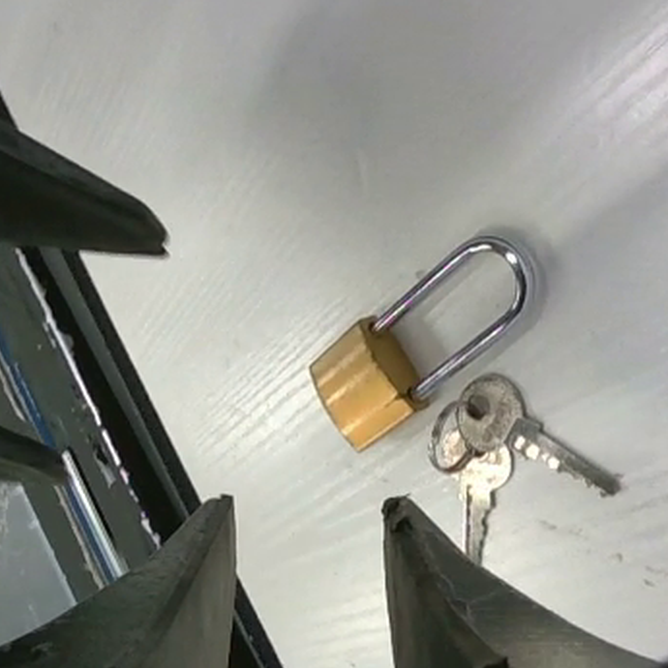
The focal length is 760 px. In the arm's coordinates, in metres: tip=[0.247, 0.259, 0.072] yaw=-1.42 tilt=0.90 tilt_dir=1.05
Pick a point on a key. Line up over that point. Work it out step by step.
Key: pixel (494, 419)
Spot straight below the gripper: (488, 425)
Error right in the image ≈ 0.001 m
Error up in the image ≈ 0.002 m
Image right, in the arm's axes = (cos(yaw), sin(yaw)) = (cos(-1.42), sin(-1.42)) = (0.150, -0.989)
Image up, in the arm's axes = (-sin(yaw), cos(yaw)) = (0.989, 0.150)
Move = error right · image right + error up · image up = 0.001 · (0.150, -0.989) + 0.002 · (0.989, 0.150) = (0.002, -0.001) m
Goal = tip + move = (0.247, 0.259) + (0.002, -0.001) = (0.249, 0.258) m
Length of the move = √(0.002² + (-0.001)²) = 0.002 m
Lined up to begin with (within 0.02 m)? 0.002 < 0.02, so yes
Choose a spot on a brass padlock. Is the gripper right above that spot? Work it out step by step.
Brass padlock: pixel (368, 384)
Spot straight below the gripper: (488, 425)
Error right in the image ≈ -0.031 m
Error up in the image ≈ 0.006 m
Image right, in the arm's axes = (cos(yaw), sin(yaw)) = (cos(-1.42), sin(-1.42)) = (0.150, -0.989)
Image up, in the arm's axes = (-sin(yaw), cos(yaw)) = (0.989, 0.150)
Move = error right · image right + error up · image up = -0.031 · (0.150, -0.989) + 0.006 · (0.989, 0.150) = (0.001, 0.032) m
Goal = tip + move = (0.247, 0.259) + (0.001, 0.032) = (0.248, 0.291) m
Length of the move = √(0.001² + 0.032²) = 0.032 m
Lined up (within 0.02 m)? 0.032 ≥ 0.02, so no
